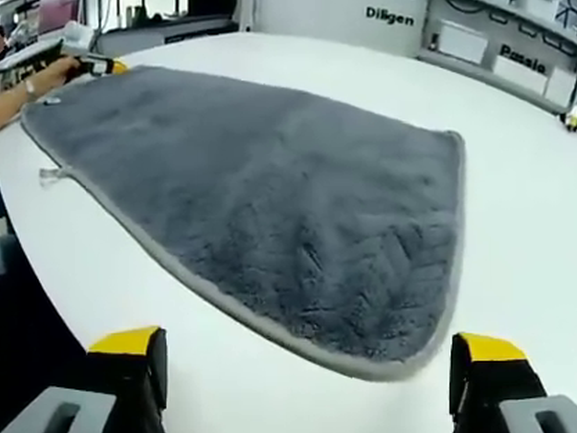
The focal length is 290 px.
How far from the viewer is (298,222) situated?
0.675ft

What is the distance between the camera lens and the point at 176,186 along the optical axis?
230 millimetres

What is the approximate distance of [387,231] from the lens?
0.665 feet

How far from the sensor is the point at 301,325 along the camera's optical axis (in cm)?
14.9

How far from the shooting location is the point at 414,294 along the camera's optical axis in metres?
0.162

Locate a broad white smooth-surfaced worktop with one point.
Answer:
[563,272]

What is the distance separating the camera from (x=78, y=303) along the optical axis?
0.142m

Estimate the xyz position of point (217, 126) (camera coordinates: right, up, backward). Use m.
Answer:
(-0.082, 0.101, -0.318)

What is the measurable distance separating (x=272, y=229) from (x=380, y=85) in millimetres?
479

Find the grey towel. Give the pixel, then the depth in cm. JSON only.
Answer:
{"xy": [272, 203], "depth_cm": 22.1}

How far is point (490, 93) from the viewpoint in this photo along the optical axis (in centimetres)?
70.7

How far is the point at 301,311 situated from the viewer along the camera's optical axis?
0.155 m

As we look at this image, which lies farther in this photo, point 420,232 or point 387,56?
point 387,56

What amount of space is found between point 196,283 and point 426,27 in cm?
278.2

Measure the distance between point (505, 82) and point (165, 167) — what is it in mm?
2345

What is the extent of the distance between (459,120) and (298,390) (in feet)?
1.626

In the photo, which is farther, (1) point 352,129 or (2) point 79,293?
(1) point 352,129

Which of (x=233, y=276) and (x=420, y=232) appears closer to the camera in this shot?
(x=233, y=276)

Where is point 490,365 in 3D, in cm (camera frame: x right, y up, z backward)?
(6.1, -4.7, -6.6)
